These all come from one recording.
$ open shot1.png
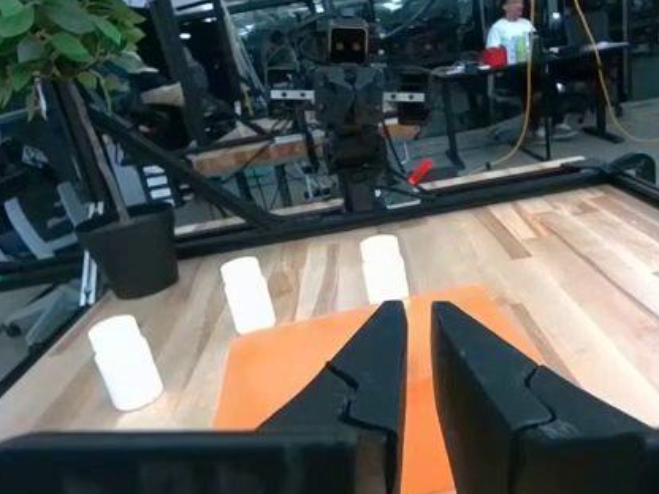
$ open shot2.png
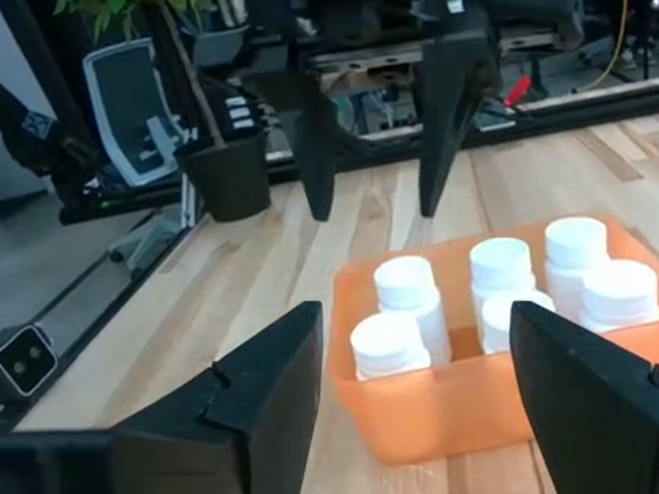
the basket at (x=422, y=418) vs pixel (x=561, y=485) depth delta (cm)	17.1
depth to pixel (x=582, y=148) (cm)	60.7
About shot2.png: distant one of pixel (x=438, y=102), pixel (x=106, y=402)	pixel (x=106, y=402)
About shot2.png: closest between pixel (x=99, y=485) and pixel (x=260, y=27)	pixel (x=99, y=485)
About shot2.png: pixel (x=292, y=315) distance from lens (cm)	9.8
